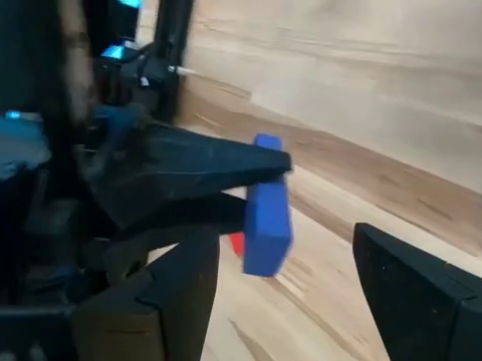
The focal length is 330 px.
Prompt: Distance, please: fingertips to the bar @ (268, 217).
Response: 0.019 metres

